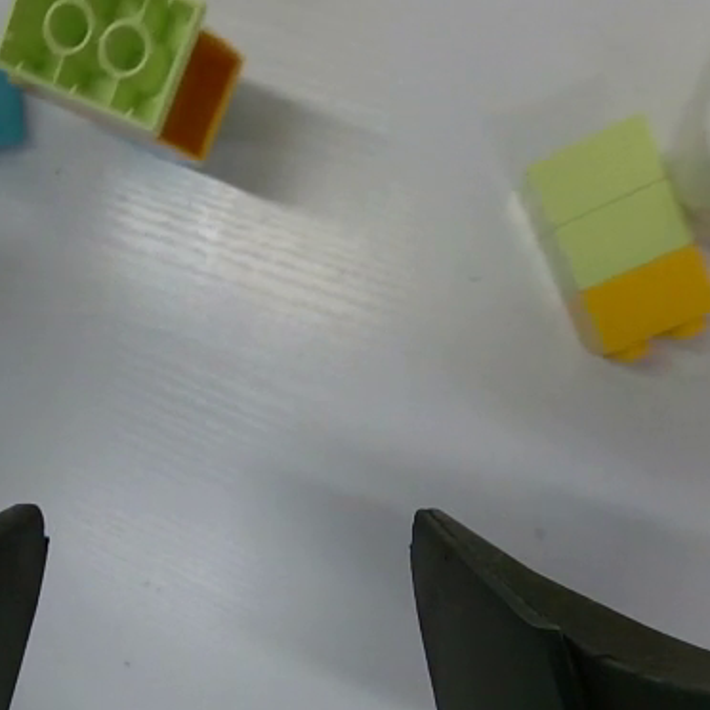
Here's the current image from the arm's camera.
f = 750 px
What's the actual width across the lime green brick seen at 642,226?

The lime green brick seen at 642,226: about 0.019 meters.

The lime green brick seen at 642,226 — depth?

Depth: 0.201 meters.

